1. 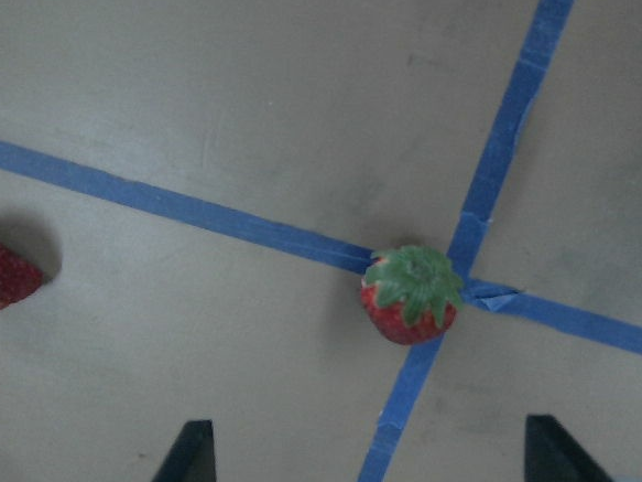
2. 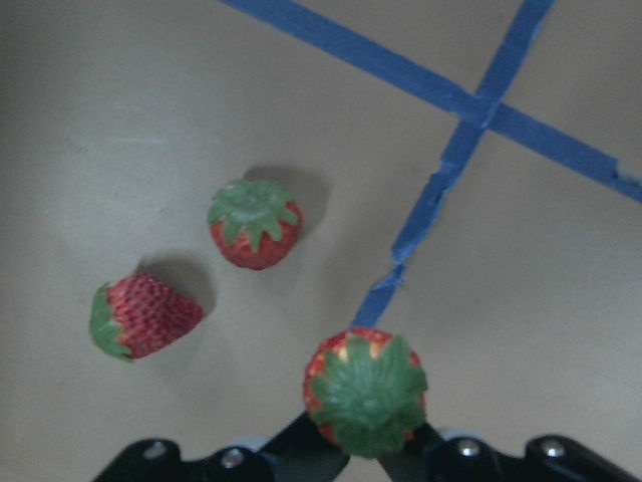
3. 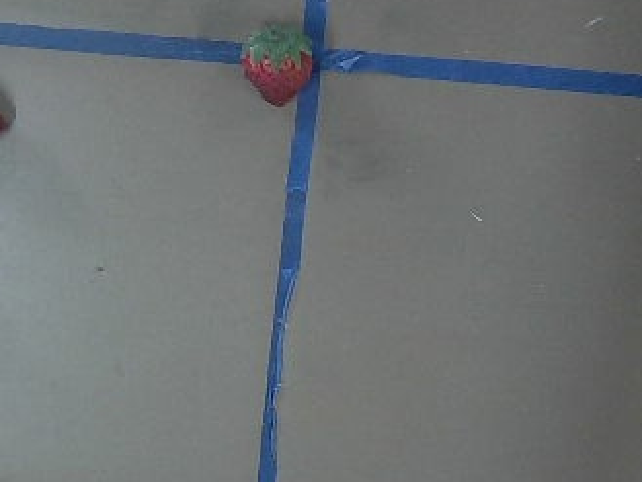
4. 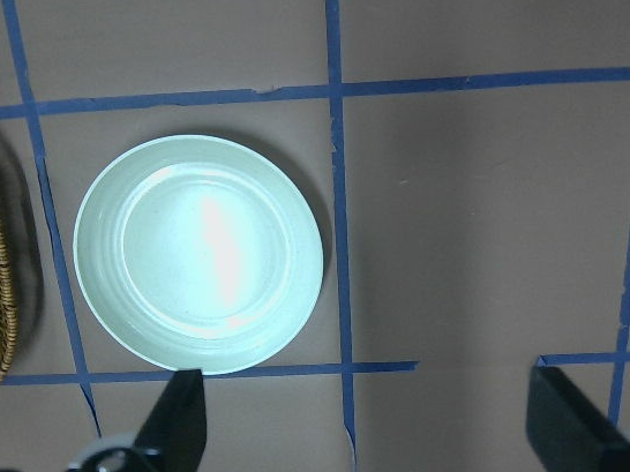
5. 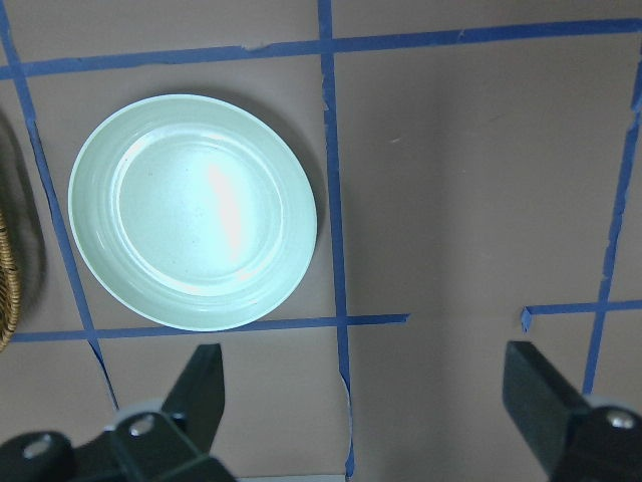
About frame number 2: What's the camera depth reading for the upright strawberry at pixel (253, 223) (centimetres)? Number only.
14.9

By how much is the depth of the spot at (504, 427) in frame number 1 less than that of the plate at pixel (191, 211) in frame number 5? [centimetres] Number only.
19.6

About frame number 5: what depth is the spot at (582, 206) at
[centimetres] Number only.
39.3

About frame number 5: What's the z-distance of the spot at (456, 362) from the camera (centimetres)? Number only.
45.2

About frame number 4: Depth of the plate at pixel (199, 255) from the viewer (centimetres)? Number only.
44.5

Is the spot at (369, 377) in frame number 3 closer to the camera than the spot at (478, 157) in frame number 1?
no

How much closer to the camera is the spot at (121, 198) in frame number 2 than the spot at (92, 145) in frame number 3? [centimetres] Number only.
24.5

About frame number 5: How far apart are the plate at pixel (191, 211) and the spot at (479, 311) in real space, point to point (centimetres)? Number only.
27.0

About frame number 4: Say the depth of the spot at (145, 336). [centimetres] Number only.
45.5

